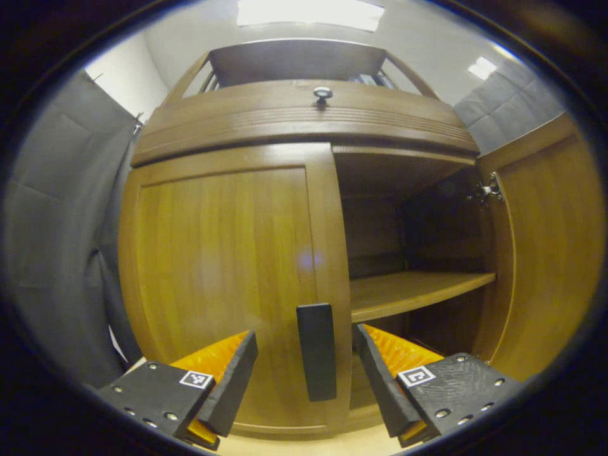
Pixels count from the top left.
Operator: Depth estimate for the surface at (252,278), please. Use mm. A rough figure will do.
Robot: 198 millimeters
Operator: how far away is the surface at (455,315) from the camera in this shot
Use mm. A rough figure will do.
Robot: 312 millimeters
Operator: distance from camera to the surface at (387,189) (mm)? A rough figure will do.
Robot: 447 millimeters
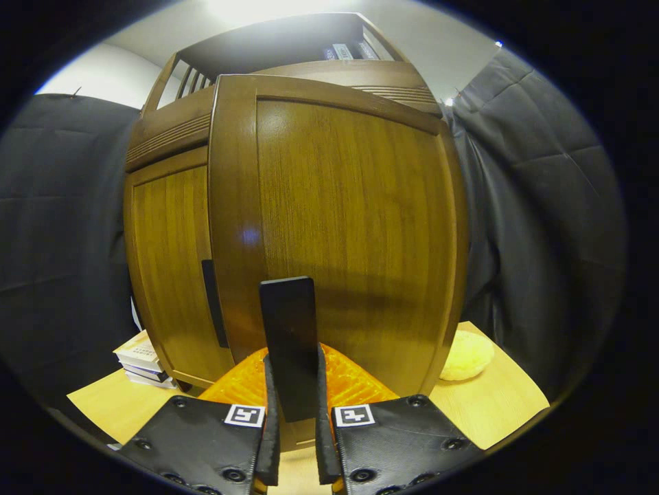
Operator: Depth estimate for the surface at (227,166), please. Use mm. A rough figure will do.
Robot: 114 millimeters
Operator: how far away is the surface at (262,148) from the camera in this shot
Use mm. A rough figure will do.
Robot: 128 millimeters
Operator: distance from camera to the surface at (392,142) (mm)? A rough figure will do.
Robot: 158 millimeters
